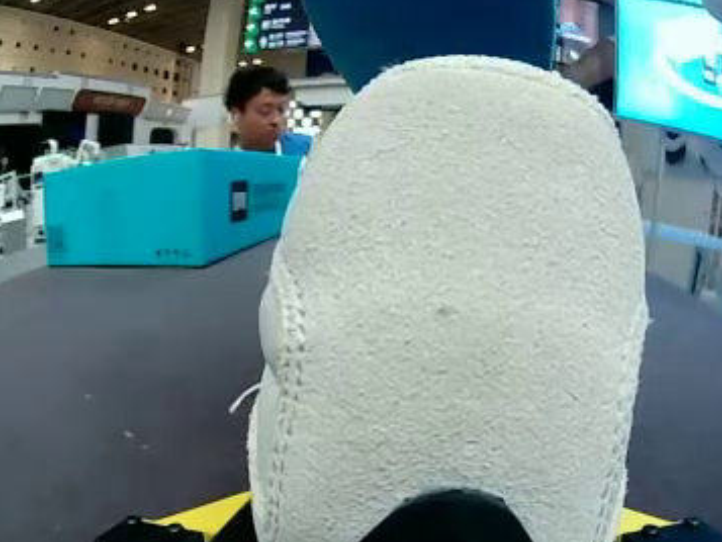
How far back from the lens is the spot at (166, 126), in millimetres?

Maybe 6483 millimetres.

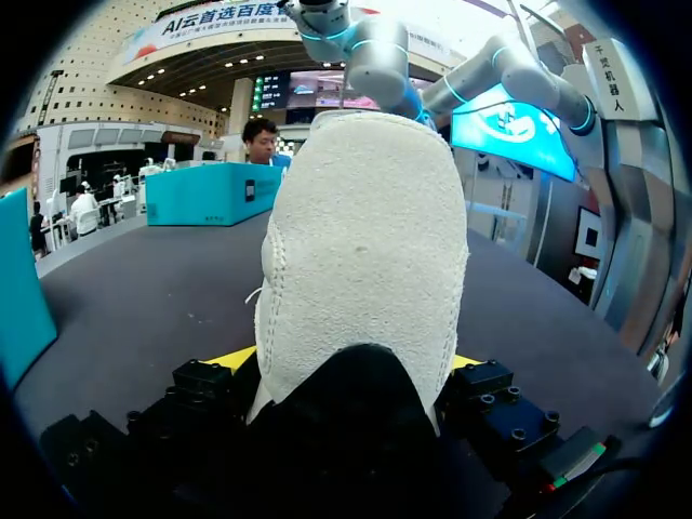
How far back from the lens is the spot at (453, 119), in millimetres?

Maybe 1191 millimetres.

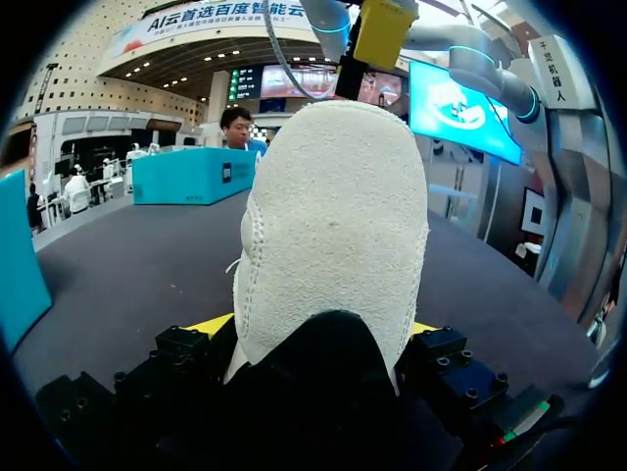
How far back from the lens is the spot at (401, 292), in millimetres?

Maybe 60 millimetres.

